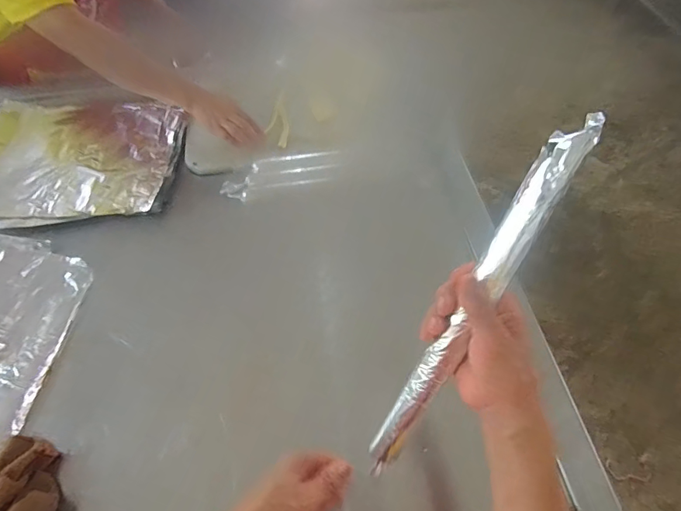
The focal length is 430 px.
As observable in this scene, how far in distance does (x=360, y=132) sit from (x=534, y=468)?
2.192 feet

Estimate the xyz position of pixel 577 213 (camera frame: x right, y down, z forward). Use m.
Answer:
(0.993, -0.178, 1.752)

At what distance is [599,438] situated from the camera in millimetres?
1374

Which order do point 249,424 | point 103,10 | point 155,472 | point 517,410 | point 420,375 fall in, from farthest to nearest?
1. point 103,10
2. point 249,424
3. point 155,472
4. point 420,375
5. point 517,410

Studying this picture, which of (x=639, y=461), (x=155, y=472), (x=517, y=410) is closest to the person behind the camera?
(x=517, y=410)

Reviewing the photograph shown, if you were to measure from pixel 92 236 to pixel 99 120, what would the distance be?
32.1 cm

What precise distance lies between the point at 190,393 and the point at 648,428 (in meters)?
1.395

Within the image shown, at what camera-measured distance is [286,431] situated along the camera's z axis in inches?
29.36

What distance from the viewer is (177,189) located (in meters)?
0.840

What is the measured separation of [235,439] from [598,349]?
4.638 ft

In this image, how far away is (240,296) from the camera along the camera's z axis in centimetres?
75.7

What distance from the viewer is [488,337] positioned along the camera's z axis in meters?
0.364

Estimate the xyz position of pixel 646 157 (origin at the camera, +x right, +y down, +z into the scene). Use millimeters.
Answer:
(1544, -495, 2089)

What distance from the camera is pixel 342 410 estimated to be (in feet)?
2.594

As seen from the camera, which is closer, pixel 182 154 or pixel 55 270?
pixel 55 270

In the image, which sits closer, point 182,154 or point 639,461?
point 182,154

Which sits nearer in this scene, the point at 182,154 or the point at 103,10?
the point at 182,154

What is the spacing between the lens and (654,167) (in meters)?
2.038

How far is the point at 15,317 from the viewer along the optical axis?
66.8 centimetres

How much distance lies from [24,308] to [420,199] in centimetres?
67.9

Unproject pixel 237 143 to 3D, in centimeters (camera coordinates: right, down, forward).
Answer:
(-20.0, -21.9, 84.3)

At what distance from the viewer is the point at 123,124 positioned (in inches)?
36.79

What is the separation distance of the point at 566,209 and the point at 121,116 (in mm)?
1669
